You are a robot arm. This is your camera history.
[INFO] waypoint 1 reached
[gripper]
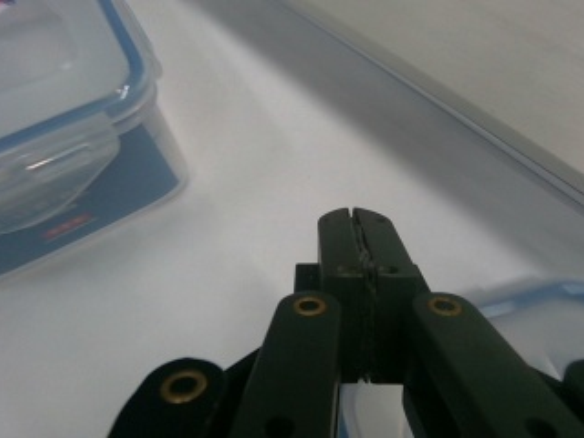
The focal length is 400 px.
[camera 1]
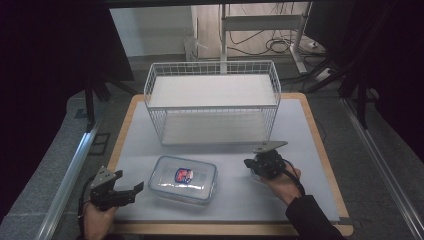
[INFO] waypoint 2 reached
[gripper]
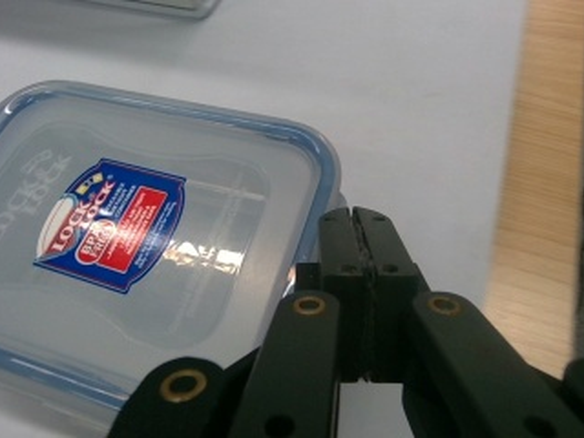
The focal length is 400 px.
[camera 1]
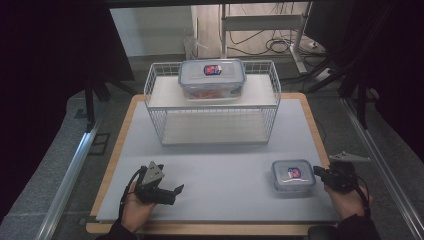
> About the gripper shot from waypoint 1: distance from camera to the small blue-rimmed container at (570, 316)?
Depth: 5.9 in.
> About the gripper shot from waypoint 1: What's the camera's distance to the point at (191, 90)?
Depth: 9.3 in.
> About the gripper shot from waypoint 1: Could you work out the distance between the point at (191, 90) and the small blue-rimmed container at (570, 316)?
8.8 in or so.
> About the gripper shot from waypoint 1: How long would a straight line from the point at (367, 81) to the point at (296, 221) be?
I'd say 3.8 in.
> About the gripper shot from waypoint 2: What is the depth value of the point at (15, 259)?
Looks like 6.8 in.
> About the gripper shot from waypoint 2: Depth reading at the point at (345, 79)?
I'd estimate 7.8 in.
